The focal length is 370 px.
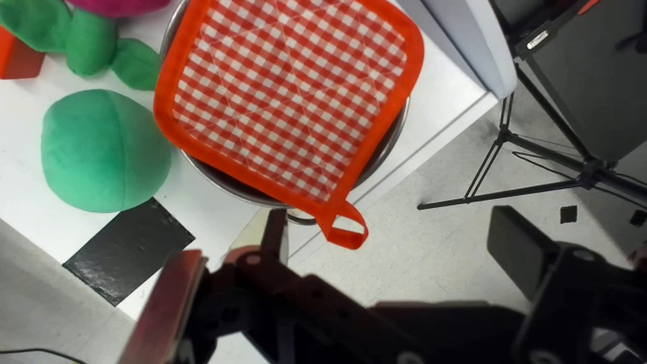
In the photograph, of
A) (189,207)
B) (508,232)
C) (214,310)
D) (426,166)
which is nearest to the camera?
(214,310)

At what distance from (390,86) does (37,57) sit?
20.7cm

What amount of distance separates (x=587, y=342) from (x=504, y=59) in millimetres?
172

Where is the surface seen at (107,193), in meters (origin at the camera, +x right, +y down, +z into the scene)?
(-0.113, 0.006, 0.195)

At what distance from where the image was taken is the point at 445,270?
1339mm

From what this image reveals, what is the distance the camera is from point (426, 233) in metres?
1.292

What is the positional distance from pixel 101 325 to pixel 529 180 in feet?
5.026

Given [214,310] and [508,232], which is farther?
[508,232]

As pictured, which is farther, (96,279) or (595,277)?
(96,279)

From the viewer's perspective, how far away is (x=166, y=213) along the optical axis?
26.1 centimetres

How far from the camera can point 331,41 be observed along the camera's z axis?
17.3 cm

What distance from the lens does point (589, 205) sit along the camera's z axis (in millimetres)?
1309

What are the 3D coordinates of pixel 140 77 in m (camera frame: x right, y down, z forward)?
(-0.111, -0.064, 0.226)

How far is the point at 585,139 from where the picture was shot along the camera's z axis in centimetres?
39.5

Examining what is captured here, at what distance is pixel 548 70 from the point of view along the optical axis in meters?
0.363

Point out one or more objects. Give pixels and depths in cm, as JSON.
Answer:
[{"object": "green ball", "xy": [103, 152], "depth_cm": 18.6}, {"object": "pot holder", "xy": [298, 96], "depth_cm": 18.4}]

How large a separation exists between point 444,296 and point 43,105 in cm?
137.7

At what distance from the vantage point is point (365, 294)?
53.64 inches
